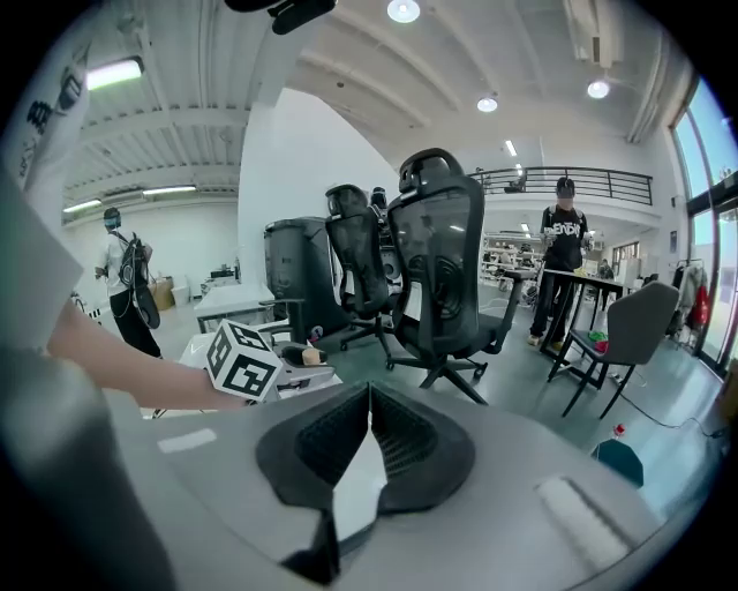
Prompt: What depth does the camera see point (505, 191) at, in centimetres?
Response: Estimated at 383.9 centimetres.

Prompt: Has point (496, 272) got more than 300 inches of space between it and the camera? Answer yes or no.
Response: No

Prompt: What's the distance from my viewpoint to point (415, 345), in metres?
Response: 0.754 metres, roughly.

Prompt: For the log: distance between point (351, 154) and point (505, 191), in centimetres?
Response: approx 449.8 centimetres

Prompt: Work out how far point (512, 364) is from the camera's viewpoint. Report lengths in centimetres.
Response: Estimated at 108.3 centimetres.

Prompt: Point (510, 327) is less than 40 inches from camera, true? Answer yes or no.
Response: Yes

